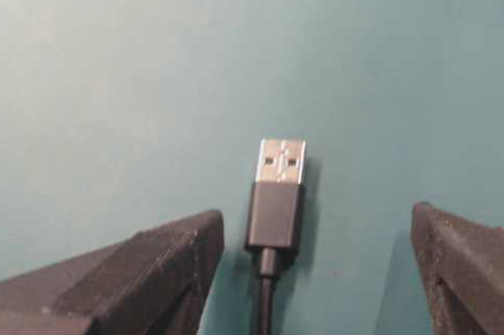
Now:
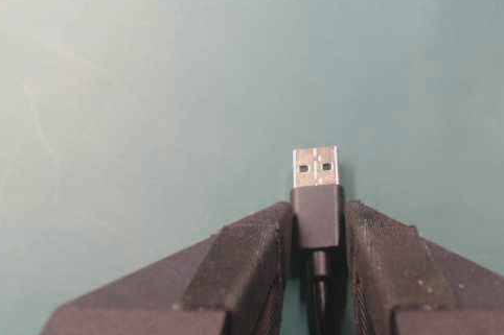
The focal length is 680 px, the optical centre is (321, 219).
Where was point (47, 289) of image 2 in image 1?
out of view
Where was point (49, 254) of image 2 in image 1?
out of view
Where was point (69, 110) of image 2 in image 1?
out of view
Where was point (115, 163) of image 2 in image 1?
out of view
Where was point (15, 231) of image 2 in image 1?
out of view
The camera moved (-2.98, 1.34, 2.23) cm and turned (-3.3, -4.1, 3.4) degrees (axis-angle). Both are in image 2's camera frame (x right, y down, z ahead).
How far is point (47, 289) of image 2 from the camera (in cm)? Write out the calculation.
Match in image 1: out of view, so can't triangulate
Estimated depth ≈ 15.1 cm
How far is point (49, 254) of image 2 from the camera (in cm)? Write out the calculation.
Match in image 1: out of view, so can't triangulate
Estimated depth ≈ 15.4 cm
